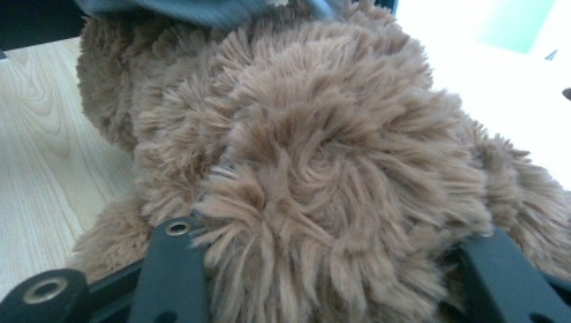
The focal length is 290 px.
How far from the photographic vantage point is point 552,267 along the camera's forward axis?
77mm

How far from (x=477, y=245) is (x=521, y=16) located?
179.5 cm

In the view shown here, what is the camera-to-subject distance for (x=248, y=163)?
0.254 ft

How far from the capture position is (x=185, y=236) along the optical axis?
72 millimetres

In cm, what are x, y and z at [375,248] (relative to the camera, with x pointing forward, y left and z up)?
(6.6, -2.0, -2.0)

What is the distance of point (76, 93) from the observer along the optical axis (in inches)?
11.78

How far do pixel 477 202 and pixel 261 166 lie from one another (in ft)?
0.18

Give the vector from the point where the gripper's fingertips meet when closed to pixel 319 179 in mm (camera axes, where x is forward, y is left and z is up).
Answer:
(-40, 0, 2)

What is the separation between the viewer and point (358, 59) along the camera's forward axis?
8.5 centimetres

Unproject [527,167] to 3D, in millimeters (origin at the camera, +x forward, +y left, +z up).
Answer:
(89, -75, -2)

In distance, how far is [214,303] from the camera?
0.210 feet

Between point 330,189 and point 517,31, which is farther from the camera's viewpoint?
point 517,31

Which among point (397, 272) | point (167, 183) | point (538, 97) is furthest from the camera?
point (538, 97)

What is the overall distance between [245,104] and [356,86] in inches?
1.22

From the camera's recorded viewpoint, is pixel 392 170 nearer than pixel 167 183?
Yes

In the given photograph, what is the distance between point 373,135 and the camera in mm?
74

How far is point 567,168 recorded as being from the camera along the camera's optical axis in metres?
0.21

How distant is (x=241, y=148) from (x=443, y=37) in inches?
18.57

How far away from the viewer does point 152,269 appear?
0.06 m

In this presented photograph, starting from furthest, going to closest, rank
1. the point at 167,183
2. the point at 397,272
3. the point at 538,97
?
the point at 538,97 > the point at 167,183 > the point at 397,272

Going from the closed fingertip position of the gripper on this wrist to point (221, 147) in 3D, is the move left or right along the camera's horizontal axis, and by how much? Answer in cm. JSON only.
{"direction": "left", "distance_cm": 2.7}

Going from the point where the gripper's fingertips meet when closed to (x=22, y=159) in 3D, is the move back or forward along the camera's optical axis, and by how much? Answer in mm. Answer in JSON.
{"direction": "forward", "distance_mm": 109}

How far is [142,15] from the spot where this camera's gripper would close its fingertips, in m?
0.12

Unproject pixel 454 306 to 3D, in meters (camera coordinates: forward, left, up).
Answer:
(0.064, -0.037, -0.032)

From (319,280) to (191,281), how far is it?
27 millimetres

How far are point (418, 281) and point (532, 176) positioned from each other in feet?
0.19

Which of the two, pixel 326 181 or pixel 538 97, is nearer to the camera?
pixel 326 181
